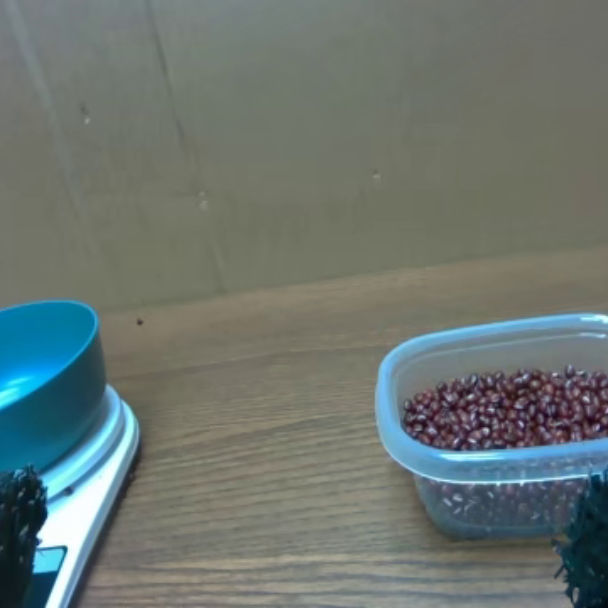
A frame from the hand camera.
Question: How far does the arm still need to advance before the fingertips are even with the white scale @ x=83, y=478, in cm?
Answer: Approximately 20.1 cm.

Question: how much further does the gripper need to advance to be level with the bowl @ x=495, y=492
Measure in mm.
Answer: Approximately 124 mm.

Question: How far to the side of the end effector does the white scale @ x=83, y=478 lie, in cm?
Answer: Left by 15.0 cm.

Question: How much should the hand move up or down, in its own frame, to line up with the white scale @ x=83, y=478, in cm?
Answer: Down by 18.0 cm.

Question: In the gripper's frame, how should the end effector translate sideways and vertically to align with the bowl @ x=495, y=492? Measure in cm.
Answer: Right by 8.4 cm, down by 11.6 cm.

